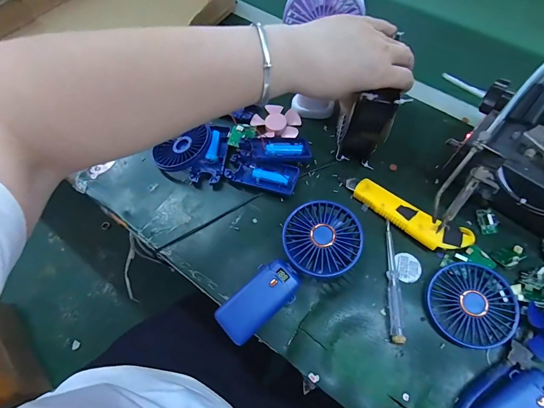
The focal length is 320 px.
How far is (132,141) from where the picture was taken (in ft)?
0.82

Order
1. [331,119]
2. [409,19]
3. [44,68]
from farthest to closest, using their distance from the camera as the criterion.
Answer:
[409,19] > [331,119] > [44,68]

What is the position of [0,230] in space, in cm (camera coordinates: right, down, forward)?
(-14.6, 1.4, 17.2)

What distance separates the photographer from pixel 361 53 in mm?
287

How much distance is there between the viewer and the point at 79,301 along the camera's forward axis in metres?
1.05

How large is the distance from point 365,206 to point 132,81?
0.975 ft

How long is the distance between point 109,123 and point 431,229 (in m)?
0.34

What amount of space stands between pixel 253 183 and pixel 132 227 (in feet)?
0.54

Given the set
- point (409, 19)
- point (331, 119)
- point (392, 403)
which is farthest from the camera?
point (409, 19)

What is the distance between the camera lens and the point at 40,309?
3.398 feet

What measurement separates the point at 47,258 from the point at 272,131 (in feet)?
3.40

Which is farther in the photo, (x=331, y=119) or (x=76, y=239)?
(x=76, y=239)

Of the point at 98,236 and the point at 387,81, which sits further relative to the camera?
the point at 98,236

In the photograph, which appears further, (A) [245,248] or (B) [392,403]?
(A) [245,248]

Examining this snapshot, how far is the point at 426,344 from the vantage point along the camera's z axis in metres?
0.34

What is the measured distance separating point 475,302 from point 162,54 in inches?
14.82

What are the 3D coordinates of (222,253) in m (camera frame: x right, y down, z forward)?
(-0.060, 0.061, 0.392)

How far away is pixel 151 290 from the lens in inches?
37.26

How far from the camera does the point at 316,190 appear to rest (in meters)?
0.43

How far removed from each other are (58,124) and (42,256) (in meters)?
1.12

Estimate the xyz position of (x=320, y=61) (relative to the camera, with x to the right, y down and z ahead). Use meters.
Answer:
(0.042, -0.123, 0.275)

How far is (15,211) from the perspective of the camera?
0.18m

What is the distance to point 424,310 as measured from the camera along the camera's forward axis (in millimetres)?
356
